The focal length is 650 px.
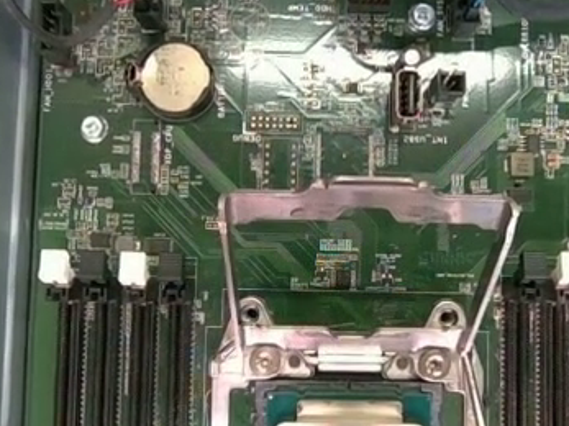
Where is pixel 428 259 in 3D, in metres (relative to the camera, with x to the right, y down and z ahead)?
(0.041, 0.013, 0.184)

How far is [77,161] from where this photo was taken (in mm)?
190

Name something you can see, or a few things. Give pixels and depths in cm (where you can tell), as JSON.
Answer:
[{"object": "green circuit board", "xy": [302, 136], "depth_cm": 18.9}, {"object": "cpu cover", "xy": [366, 197]}]

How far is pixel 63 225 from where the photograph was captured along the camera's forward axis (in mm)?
188

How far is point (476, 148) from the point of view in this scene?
7.36 inches

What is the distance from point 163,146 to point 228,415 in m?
0.078

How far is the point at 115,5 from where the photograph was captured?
173 millimetres

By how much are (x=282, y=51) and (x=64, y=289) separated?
0.296 feet

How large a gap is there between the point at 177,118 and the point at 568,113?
0.113 metres

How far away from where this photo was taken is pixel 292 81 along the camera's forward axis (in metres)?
0.190

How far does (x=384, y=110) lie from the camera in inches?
7.43

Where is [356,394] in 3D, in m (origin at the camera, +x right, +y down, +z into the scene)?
(0.020, 0.049, 0.176)

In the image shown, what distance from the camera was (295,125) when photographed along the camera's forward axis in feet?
0.620

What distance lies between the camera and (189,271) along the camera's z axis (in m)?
0.186

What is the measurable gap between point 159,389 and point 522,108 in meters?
0.131
